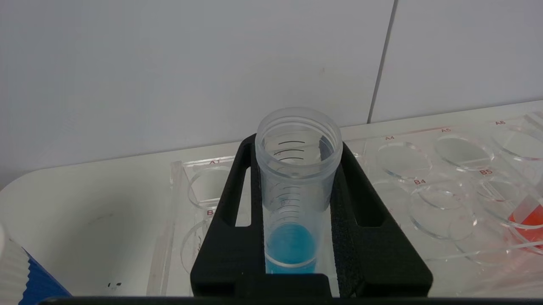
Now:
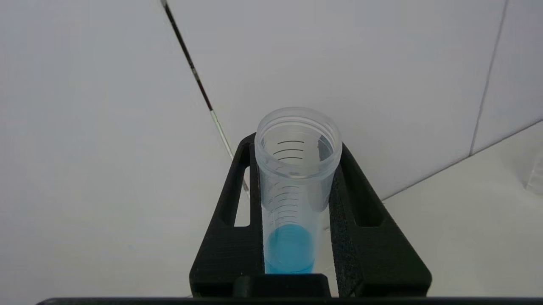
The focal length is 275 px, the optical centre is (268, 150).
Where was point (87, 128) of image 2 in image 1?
out of view
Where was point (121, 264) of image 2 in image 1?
[147, 20]
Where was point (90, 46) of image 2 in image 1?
out of view
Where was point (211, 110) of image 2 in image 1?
out of view
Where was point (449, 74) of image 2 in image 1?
out of view
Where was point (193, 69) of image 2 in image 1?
out of view
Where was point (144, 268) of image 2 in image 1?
[181, 48]
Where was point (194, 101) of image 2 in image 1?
out of view
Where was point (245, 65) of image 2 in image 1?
out of view
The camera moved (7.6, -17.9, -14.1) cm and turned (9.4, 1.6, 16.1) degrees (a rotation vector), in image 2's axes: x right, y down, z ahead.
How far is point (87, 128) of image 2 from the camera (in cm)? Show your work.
Match in image 1: out of view, so can't triangulate
Depth ≈ 25.0 cm
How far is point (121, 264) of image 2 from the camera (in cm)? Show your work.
Match in image 1: (147, 20)
Lens distortion: small
With the camera's turn undone = (147, 20) rotated by (-9.4, -1.6, -16.1) degrees = (120, 107)
Parallax in y = 107 − 264 = -157 px
Pixels from centre = 107 − 150 = -43 px
Depth = (focal length × move down − pixels from centre × move ahead) / parallax = (275 × (-17.9) − (-43) × (-14.1)) / (-157) = (-4922.5 − 606.3) / (-157) = -5528.8 / (-157) = 35.2 cm
